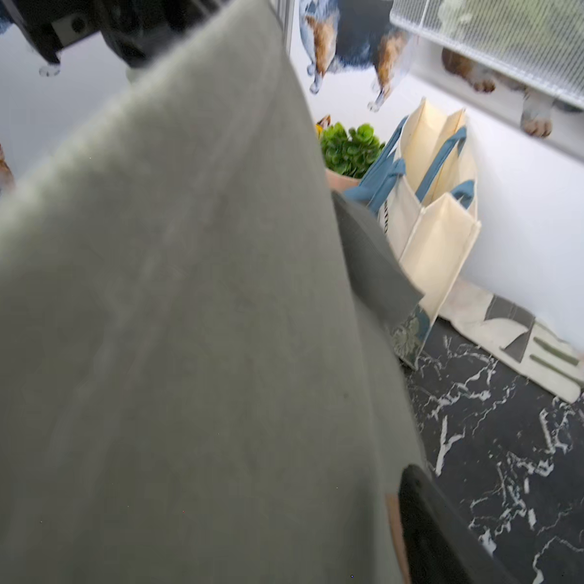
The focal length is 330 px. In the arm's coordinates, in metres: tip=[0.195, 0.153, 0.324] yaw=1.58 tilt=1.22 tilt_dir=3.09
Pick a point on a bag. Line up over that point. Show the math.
Bag: at (444, 224)
Where the gripper would land: below the picture
Error right in the picture ≈ 0.157 m
Error up in the picture ≈ 0.273 m
Picture right, in the arm's axes = (cos(yaw), sin(yaw)) = (cos(1.58), sin(1.58)) = (-0.009, 1.000)
Picture up, in the arm's axes = (-sin(yaw), cos(yaw)) = (-1.000, -0.009)
Move = error right × picture right + error up × picture up = 0.157 × (-0.009, 1.000) + 0.273 × (-1.000, -0.009) = (-0.274, 0.155) m
Goal = tip + move = (0.195, 0.153) + (-0.274, 0.155) = (-0.079, 0.308) m
Length of the move = √((-0.274)² + 0.155²) = 0.315 m
Lined up before the move (within 0.02 m)? 0.315 ≥ 0.02, so no
